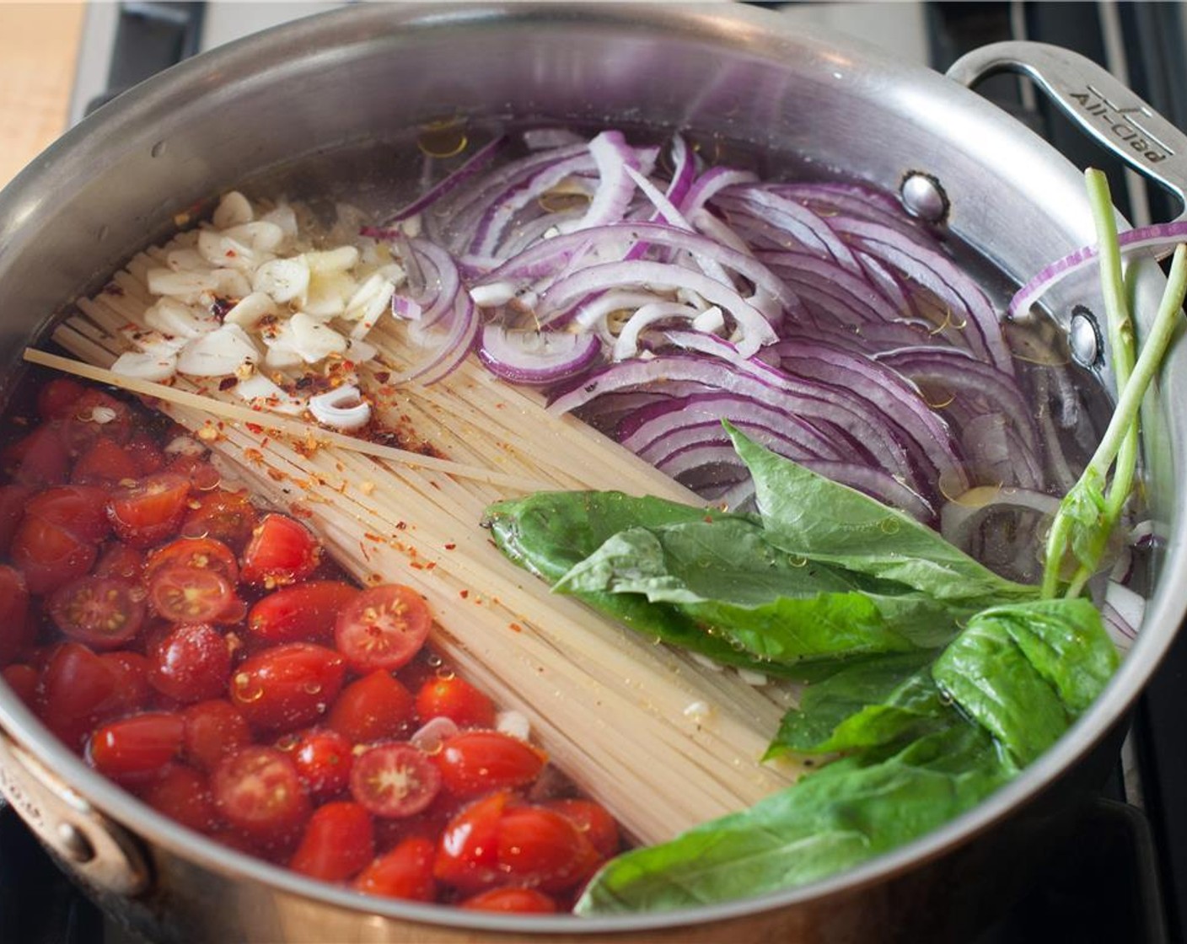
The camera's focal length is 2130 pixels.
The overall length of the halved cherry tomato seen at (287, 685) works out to 0.03 m.
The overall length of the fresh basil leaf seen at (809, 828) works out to 0.09 m.
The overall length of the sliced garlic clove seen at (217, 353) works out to 0.02 m.
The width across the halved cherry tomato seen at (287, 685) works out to 0.02 m.
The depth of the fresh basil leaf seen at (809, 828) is 0.44 m.
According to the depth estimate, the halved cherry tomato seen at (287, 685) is 0.48 m from the camera.
